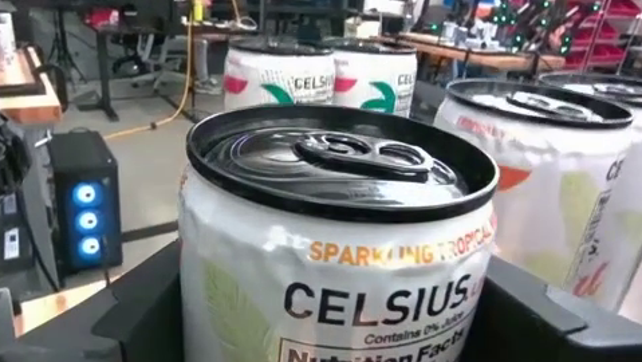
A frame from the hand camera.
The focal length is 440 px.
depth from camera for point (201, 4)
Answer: ~352.4 cm
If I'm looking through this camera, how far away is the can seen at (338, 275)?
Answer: ~6.1 cm
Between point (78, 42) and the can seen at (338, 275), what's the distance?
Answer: ~453.5 cm
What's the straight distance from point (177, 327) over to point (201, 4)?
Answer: ~387.5 cm
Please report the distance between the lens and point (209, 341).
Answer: ~7.2 cm
